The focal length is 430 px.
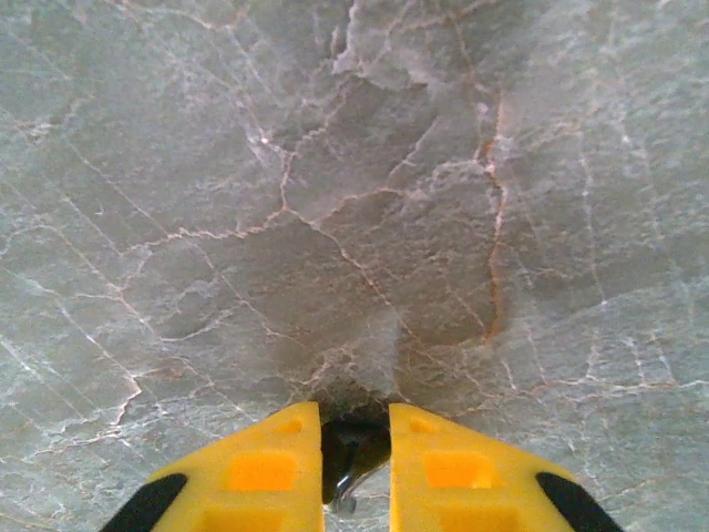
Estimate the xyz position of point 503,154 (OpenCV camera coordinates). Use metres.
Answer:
(0.021, -0.016, 0.062)

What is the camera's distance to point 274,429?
0.255ft

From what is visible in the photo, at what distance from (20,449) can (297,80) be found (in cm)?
12.4

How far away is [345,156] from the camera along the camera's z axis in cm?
6.5

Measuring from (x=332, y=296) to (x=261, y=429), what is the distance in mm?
27

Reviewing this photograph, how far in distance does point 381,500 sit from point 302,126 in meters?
0.093

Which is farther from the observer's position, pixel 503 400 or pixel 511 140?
pixel 503 400

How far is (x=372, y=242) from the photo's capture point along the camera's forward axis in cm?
7.2

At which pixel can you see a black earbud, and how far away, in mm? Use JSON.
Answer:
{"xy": [355, 444], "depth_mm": 90}

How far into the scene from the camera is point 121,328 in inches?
3.48

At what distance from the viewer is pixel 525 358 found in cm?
8.0

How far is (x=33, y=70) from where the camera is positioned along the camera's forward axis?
0.210 feet

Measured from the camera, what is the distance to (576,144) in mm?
61

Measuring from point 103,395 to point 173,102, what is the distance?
73 millimetres

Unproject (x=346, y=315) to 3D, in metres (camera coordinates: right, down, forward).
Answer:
(-0.002, 0.010, 0.080)

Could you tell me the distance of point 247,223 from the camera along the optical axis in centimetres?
7.3

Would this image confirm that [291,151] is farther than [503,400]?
No
